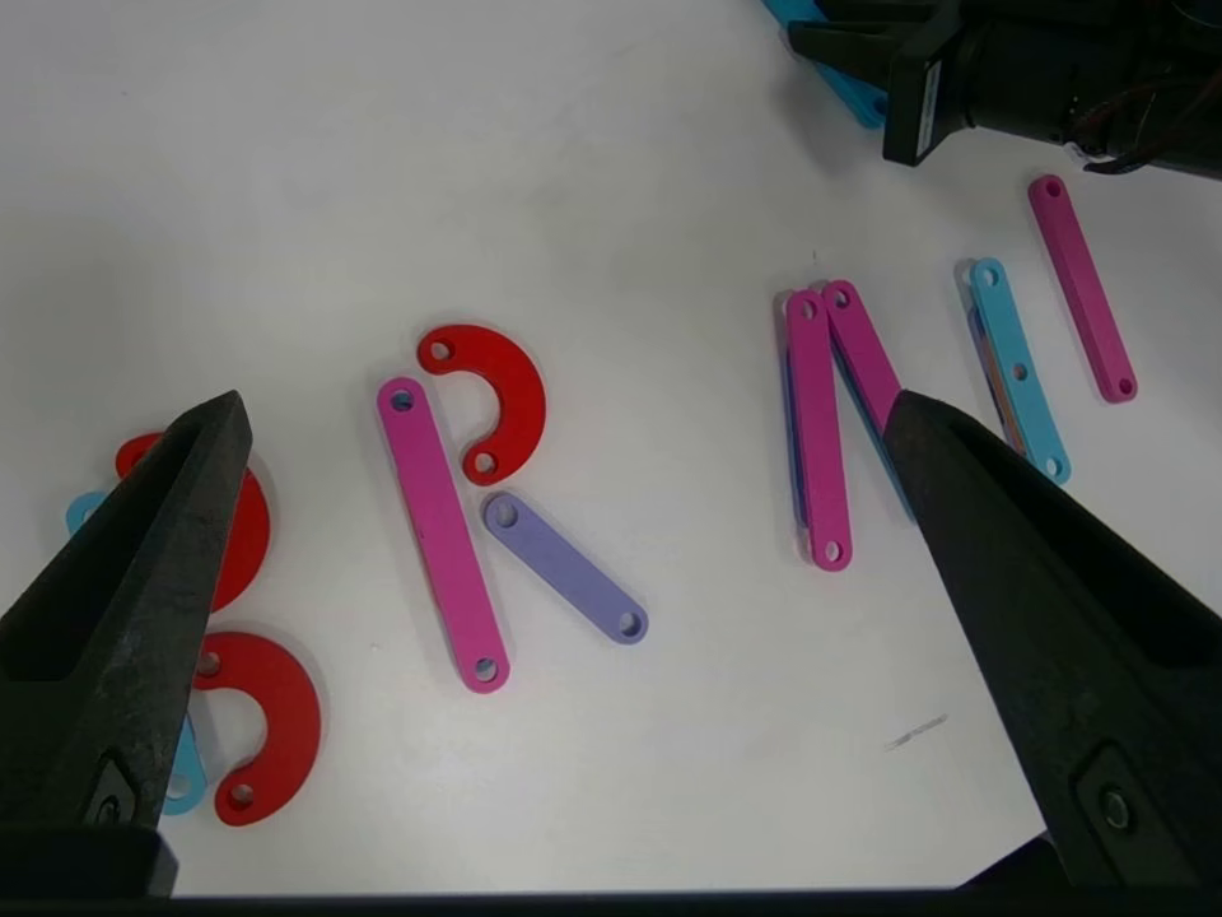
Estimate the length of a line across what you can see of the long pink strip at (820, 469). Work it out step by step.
Real size ≈ 13.0 cm
Edge pixels: (802, 290), (830, 569)
Apparent size = √((830 - 802)² + (569 - 290)²) = 280 px
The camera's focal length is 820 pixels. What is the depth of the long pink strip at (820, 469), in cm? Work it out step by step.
Depth = focal length · real size / apparent size = 820 · 13.0 / 280 = 38.1 cm
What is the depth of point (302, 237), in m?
0.340
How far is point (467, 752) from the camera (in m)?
0.333
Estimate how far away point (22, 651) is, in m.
0.078
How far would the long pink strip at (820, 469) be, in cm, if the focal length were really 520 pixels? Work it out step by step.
Depth = focal length · real size / apparent size = 520 · 13.0 / 280 = 24.1 cm
